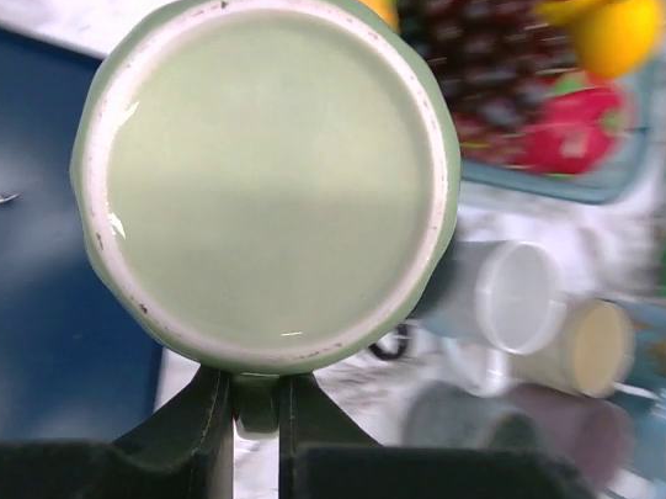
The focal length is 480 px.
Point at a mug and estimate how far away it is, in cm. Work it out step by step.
Pixel: (267, 138)
Edge pixels: (73, 184), (458, 184)
Size in the image = 458 - 73 = 385 px
Physical size ≈ 7.5 cm
Distance = focal length × physical size / size in the image = 480 × 7.5 / 385 = 9.4 cm
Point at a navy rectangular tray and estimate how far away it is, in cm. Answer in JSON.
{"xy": [10, 345], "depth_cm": 30.8}
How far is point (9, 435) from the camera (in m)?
0.311
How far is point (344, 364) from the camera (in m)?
0.412
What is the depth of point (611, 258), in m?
0.549
